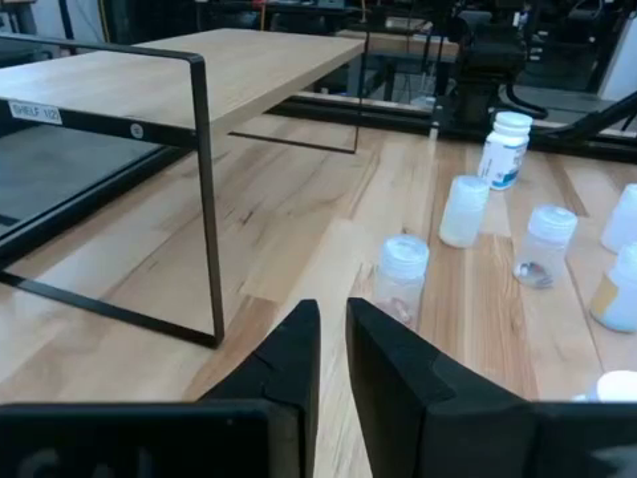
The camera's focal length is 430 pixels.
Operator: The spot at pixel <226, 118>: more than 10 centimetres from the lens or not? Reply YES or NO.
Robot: YES.
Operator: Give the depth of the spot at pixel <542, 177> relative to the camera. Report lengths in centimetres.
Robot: I'd say 58.7 centimetres.
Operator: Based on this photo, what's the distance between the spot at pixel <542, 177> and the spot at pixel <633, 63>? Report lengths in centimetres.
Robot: It comes to 342.3 centimetres.
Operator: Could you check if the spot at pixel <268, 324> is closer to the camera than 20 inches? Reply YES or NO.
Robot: YES.
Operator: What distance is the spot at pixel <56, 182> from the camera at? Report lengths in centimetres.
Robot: 229.4 centimetres.
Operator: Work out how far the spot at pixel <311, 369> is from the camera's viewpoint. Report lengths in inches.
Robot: It's about 2.7 inches away.
